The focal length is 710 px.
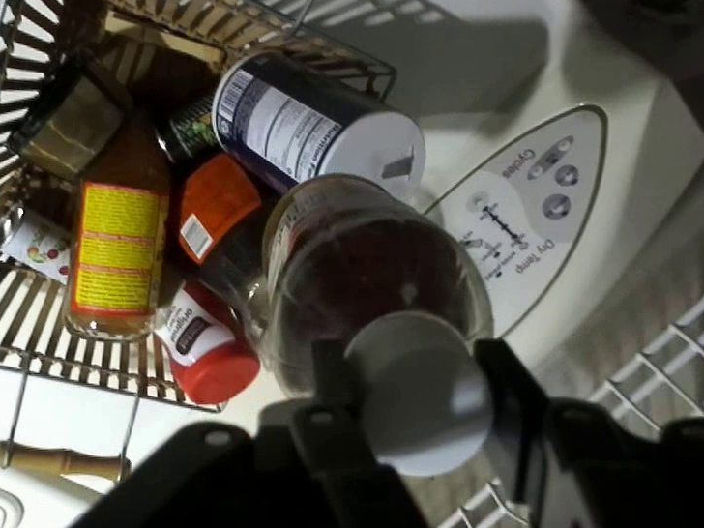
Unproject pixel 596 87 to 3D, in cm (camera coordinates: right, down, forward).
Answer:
(19.7, -14.3, 61.0)

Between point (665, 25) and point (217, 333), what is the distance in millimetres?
809

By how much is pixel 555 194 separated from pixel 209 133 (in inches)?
11.18

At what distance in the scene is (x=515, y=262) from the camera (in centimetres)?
60.2

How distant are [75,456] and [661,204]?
20.32 inches

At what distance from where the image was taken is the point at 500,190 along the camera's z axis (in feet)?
2.04

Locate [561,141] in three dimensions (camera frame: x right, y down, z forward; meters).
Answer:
(0.170, -0.100, 0.610)

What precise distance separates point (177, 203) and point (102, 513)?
0.48 m

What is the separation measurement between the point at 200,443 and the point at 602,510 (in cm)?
6.0

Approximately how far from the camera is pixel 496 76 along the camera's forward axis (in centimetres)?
65.8

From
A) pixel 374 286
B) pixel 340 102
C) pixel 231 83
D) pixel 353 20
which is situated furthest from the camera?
pixel 353 20

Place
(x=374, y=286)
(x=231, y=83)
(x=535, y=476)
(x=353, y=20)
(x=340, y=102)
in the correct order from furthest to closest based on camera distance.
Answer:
1. (x=353, y=20)
2. (x=231, y=83)
3. (x=340, y=102)
4. (x=374, y=286)
5. (x=535, y=476)

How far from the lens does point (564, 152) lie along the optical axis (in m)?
0.61

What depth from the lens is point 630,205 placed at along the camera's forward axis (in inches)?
23.25

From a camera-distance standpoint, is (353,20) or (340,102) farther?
(353,20)

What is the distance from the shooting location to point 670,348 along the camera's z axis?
1.432 feet

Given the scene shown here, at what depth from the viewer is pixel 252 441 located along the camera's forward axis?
0.400ft

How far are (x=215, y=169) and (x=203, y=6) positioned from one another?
119 mm

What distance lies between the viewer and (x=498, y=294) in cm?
60.3

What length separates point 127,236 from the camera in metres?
0.51

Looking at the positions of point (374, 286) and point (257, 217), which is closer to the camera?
point (374, 286)

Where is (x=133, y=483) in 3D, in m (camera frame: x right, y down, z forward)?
(-0.033, 0.033, 0.103)

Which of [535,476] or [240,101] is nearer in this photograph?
[535,476]
